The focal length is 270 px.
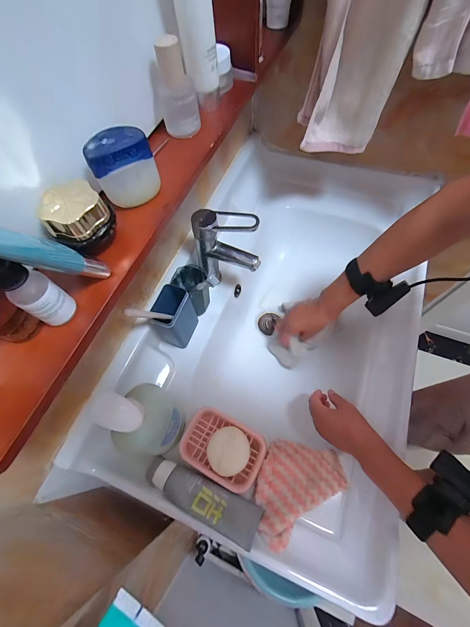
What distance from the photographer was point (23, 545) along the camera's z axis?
0.29 meters

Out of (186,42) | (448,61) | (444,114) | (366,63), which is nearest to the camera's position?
(186,42)

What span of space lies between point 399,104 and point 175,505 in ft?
2.75

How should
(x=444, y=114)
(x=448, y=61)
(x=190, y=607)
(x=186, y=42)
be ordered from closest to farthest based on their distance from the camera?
1. (x=186, y=42)
2. (x=448, y=61)
3. (x=444, y=114)
4. (x=190, y=607)

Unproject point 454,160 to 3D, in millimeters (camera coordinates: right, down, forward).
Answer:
(490, -341, 603)

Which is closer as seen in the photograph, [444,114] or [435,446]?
[444,114]

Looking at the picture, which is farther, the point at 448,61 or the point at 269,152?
the point at 269,152

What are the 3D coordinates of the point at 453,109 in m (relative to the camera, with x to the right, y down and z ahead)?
(0.413, -0.387, 0.512)

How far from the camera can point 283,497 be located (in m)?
0.38

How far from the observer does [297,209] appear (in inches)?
26.28

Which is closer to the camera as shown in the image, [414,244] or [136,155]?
[136,155]

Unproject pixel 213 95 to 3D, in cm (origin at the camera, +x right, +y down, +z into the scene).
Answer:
(-2.7, -27.4, 34.0)

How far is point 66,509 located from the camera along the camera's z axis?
0.39m

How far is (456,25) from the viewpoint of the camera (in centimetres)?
33.9

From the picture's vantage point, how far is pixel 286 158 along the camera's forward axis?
0.70 metres

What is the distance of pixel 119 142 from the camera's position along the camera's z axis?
0.23 metres

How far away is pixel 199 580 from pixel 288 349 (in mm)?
675

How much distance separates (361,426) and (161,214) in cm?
39.1

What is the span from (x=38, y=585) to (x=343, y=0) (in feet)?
2.45

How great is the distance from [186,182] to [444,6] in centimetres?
38.7

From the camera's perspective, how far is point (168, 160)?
308mm

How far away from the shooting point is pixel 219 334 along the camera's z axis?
66.3cm

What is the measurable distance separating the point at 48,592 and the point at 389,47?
74.4 cm
